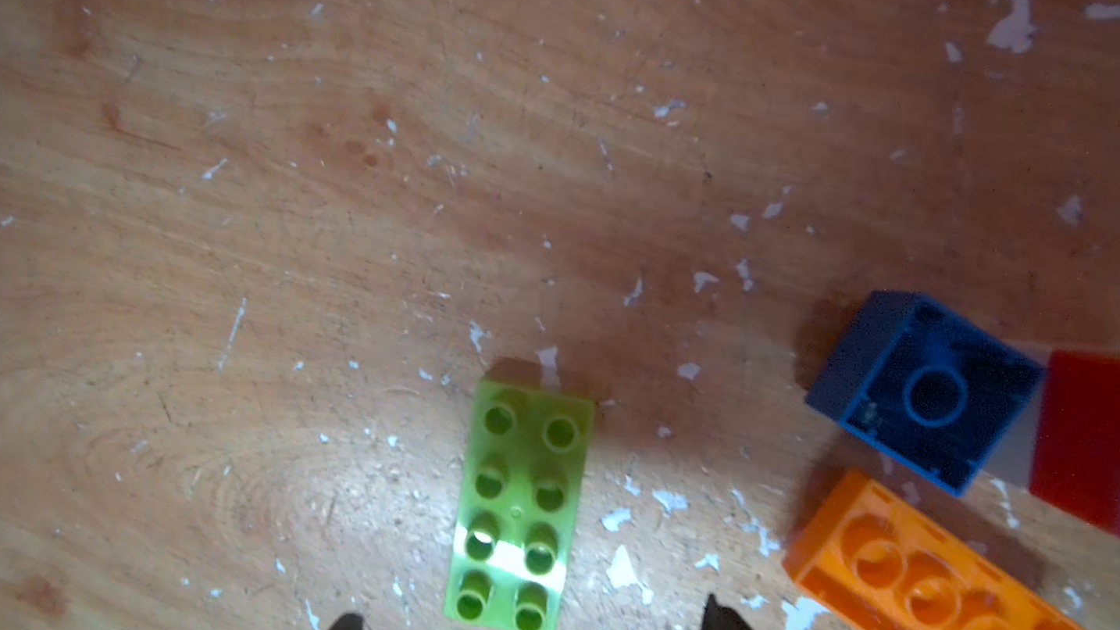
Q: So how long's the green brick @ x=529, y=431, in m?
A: I'd guess 0.061 metres.
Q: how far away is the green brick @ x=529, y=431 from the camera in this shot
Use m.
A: That's 0.138 metres.
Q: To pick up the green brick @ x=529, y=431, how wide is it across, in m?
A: Probably around 0.031 metres.
